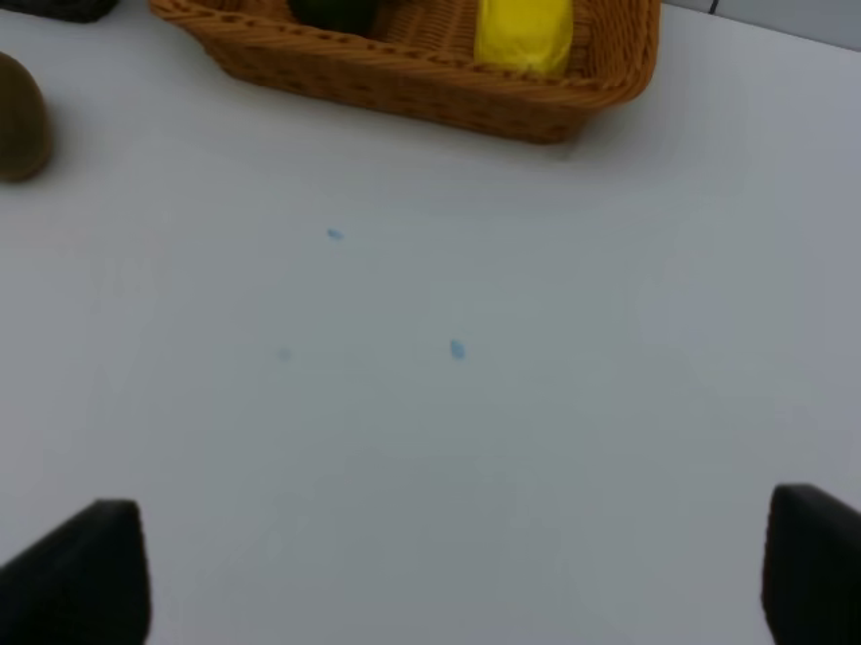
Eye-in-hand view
Gripper needs to face the kiwi. What's the shift across and up/down?
A. 23 cm to the right / 1 cm up
B. 23 cm to the left / 1 cm up
Answer:
B.
For alignment with the orange basket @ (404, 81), what lateral step should the arm take? Measure in cm. Round it.
Answer:
2 cm to the left
If the gripper moves 60 cm in the direction it points, is it still short of the orange basket, or not?
A. No
B. Yes
Answer:
A.
Teleop check — nudging the hand 30 cm forward, would it still be short of the kiwi?
A. No
B. Yes
Answer:
B.
